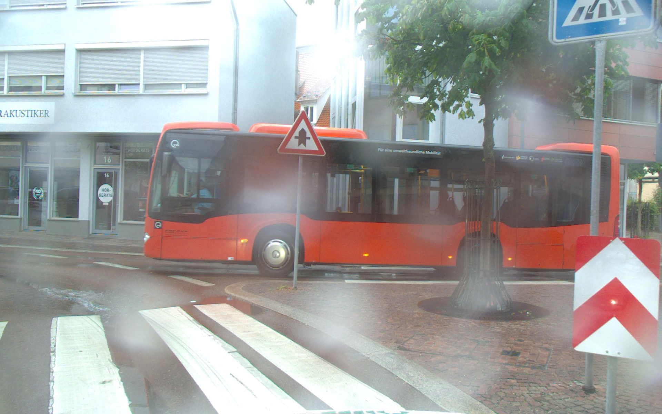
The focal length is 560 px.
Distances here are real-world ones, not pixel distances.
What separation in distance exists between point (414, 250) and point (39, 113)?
517 inches

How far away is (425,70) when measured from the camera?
349 inches

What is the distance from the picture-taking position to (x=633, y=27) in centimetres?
435

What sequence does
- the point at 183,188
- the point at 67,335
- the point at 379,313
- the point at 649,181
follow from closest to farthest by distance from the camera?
the point at 67,335, the point at 379,313, the point at 183,188, the point at 649,181

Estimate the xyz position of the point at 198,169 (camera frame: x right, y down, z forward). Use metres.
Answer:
(-2.76, -0.65, 11.15)

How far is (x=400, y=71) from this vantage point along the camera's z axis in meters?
9.67

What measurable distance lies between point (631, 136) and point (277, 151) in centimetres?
1576

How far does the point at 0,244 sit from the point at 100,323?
12.5 meters

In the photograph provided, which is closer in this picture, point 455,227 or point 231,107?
point 455,227

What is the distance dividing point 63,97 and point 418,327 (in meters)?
15.8

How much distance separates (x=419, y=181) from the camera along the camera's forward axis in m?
14.4

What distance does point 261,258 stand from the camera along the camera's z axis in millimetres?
11369

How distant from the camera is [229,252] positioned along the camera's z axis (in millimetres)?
11247

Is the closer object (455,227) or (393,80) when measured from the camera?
(393,80)

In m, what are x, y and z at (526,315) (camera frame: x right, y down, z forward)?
(1.30, 0.73, 3.82)

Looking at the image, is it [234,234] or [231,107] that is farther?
[231,107]

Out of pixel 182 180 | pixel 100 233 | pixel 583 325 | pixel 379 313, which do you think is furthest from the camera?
pixel 100 233

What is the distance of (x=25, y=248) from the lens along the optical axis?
1579cm

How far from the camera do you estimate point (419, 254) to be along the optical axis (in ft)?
39.1

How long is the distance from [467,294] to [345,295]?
2.12m

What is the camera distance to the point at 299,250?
37.8ft

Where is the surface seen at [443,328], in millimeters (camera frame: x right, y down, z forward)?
(1294, 1433, 6727)

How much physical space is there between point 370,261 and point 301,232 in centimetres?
166
